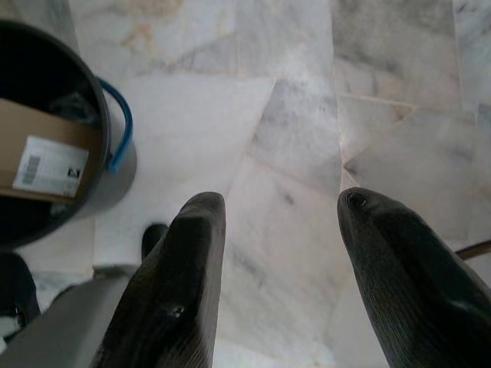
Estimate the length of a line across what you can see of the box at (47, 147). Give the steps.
True size ~ 14.6 cm
Opposite edges: (41, 199), (52, 116)
Size in pixels = sqrt((52 - 41)**2 + (199 - 116)**2) = 84 px
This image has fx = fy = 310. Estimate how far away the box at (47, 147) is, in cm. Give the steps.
Distance from the camera = focal length * true size / size in pixels = 310 * 14.6 / 84 = 53.9 cm
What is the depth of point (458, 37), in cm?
73.9
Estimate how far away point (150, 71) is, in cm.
67.6
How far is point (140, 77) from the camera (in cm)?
67.4
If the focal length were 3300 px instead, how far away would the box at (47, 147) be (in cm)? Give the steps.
Distance from the camera = focal length * true size / size in pixels = 3300 * 14.6 / 84 = 573.6 cm
